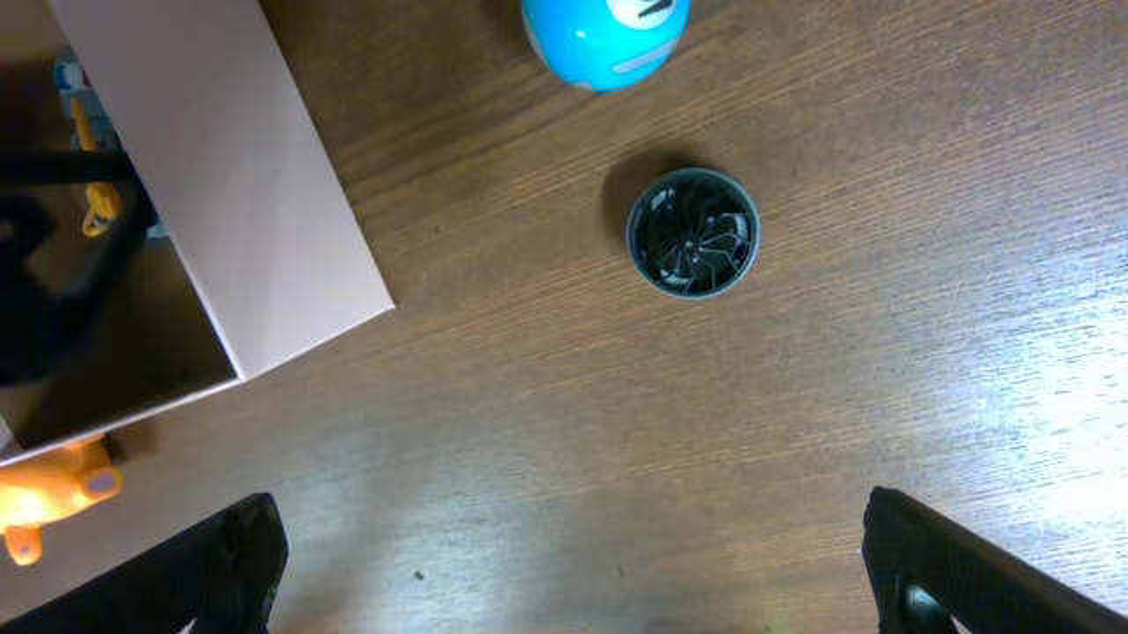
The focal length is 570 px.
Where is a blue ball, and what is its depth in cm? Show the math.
Location: (605, 41)
Opposite edges: (533, 45), (674, 45)
Span in pixels = 674 - 533 = 141 px
True span: about 5.0 cm
Distance from the camera = focal length * true span / span in pixels = 570 * 5.0 / 141 = 20.2 cm
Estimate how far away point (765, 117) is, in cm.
23.2
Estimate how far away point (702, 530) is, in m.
0.30
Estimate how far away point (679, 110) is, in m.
0.24
